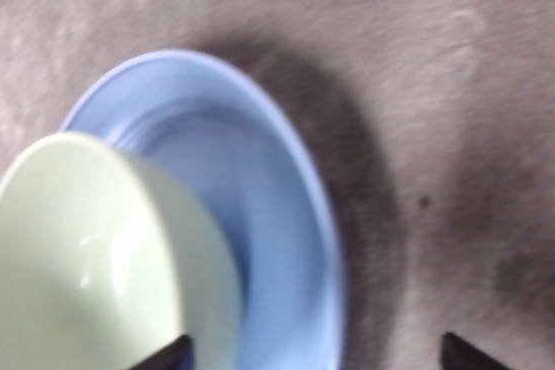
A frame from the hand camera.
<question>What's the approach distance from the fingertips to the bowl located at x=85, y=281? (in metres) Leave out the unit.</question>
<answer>0.10</answer>
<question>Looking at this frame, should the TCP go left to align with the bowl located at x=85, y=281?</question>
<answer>Yes.</answer>
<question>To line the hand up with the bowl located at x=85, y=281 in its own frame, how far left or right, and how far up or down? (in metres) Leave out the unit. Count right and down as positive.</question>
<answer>(-0.11, 0.03)</answer>
